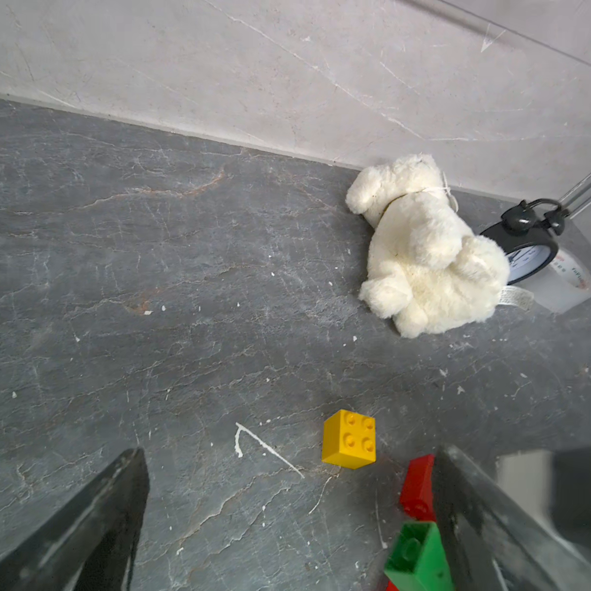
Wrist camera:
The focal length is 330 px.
how far left or right do the fingers have to go to be in line with the yellow brick @ (346, 429)
[millimeters] Roughly is fine. Say it as you would aloud. Answer: right by forty-eight millimetres
the green brick @ (415, 567) relative to the jaws, all three axes please
[millimeters] Roughly is fine. Say it as you would aloud. Answer: right by seventy-one millimetres, then down by one hundred twenty-nine millimetres, then forward by thirty-six millimetres
The plush toy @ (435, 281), left or right of the fingertips, and how much, in millimeters? Roughly is fine. Say it as you would aloud. Answer: right by one hundred sixty-two millimetres
